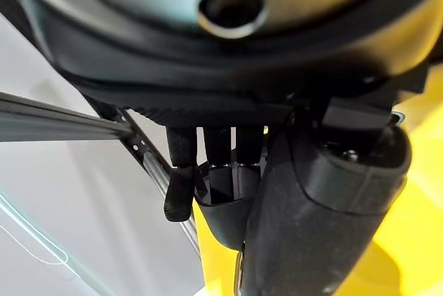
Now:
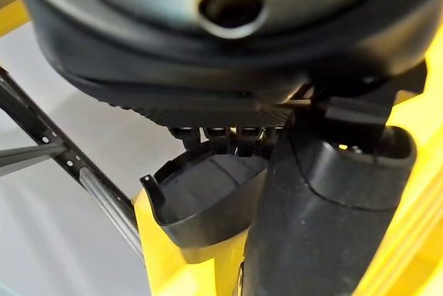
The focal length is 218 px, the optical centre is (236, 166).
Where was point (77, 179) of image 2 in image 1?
[141, 162]
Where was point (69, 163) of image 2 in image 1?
[135, 147]
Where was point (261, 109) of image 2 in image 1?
on the gripper
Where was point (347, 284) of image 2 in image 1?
on the gripper
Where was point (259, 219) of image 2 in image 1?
on the gripper
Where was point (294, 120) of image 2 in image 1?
on the gripper
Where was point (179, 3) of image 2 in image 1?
on the gripper
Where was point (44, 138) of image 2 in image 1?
[114, 122]
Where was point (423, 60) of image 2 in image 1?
on the gripper
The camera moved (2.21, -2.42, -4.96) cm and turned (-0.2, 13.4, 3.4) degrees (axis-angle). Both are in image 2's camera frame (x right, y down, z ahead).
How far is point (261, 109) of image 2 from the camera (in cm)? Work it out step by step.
Match in image 1: it moves with the camera, so can't triangulate
Depth by eye: about 7.3 cm
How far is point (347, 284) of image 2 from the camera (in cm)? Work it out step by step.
Match in image 1: it moves with the camera, so can't triangulate
Depth by eye: about 7.0 cm
